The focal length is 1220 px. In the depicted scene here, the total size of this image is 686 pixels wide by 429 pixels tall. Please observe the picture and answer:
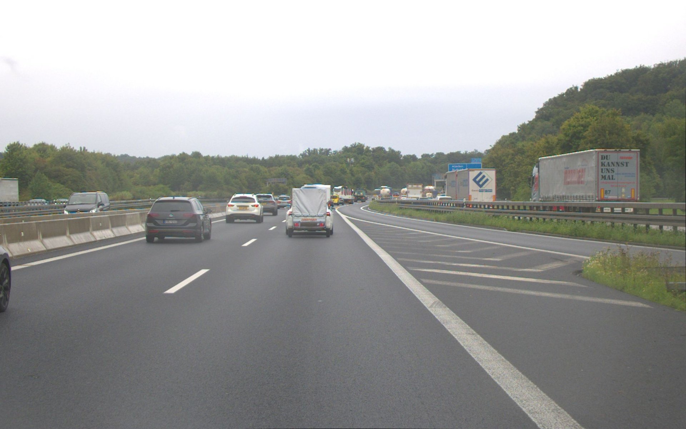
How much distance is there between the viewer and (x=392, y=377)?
10.2m

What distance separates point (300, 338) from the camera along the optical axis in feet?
42.8

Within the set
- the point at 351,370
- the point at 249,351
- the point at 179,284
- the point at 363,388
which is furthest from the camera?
the point at 179,284

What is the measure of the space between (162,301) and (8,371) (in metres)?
6.56

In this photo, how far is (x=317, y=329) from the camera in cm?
1391

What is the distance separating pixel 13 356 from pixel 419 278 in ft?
38.8

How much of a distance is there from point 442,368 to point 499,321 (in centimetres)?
417

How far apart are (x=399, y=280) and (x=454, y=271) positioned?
280 cm

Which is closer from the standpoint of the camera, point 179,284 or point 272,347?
point 272,347

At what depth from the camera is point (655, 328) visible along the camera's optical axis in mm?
14115

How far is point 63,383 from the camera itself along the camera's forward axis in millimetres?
9882

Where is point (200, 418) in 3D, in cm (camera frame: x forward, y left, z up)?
(839, 96, -142)

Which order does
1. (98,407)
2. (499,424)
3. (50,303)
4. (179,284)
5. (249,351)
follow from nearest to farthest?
(499,424) < (98,407) < (249,351) < (50,303) < (179,284)

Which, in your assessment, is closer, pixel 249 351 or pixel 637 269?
pixel 249 351

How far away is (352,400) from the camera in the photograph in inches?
362

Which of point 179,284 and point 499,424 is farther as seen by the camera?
point 179,284

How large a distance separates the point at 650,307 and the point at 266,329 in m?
6.12

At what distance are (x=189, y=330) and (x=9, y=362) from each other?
2.87 metres

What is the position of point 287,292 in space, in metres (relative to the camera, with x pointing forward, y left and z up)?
(19.04, 0.82, -1.27)

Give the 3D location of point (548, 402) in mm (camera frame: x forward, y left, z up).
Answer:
(8992, -1523, -1404)

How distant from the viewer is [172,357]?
11384 mm

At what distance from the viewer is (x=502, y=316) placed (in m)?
15.3

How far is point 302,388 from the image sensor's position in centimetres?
977
